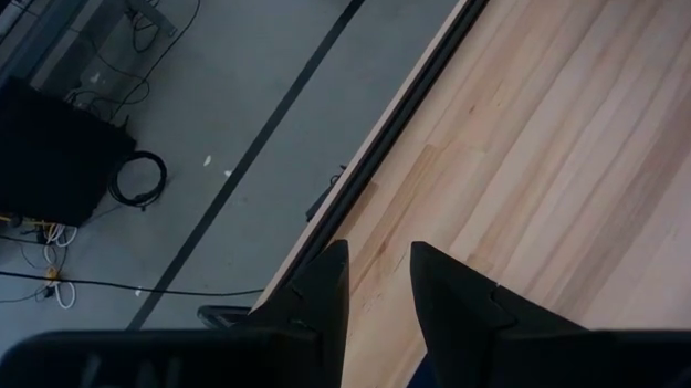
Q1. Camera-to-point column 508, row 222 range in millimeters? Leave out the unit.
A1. 396

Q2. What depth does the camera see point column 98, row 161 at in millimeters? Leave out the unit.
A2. 2182

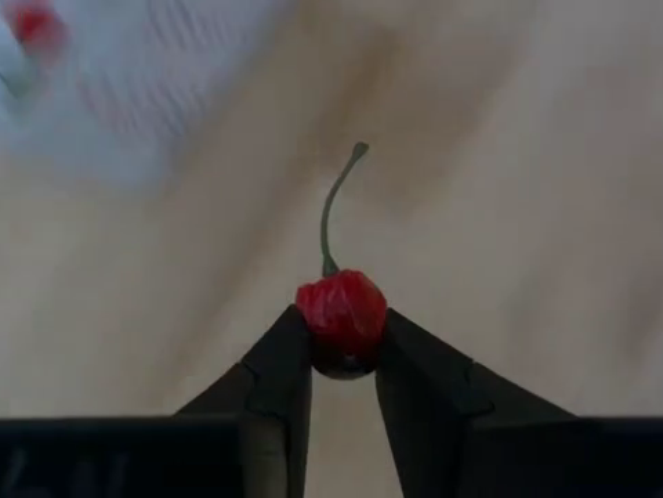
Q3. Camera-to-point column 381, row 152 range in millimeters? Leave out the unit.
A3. 207

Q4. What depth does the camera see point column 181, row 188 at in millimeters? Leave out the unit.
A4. 206

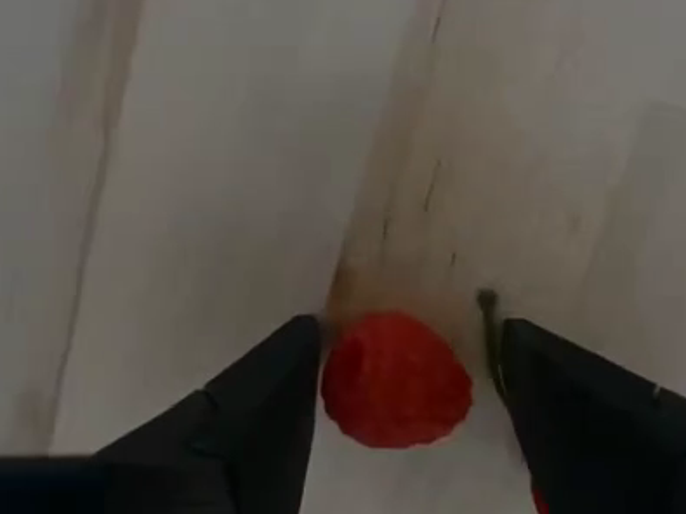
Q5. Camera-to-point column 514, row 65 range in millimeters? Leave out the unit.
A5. 106

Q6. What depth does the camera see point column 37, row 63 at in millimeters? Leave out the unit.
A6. 104

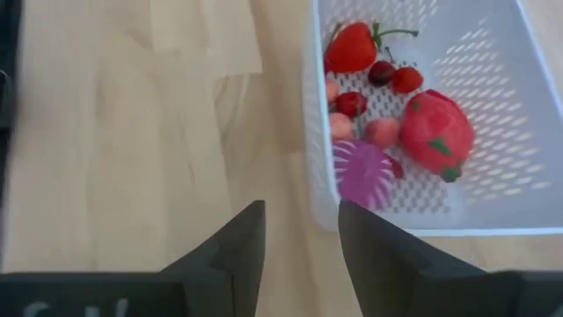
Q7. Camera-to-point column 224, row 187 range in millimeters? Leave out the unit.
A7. 215

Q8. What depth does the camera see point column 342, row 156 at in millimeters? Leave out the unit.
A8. 191

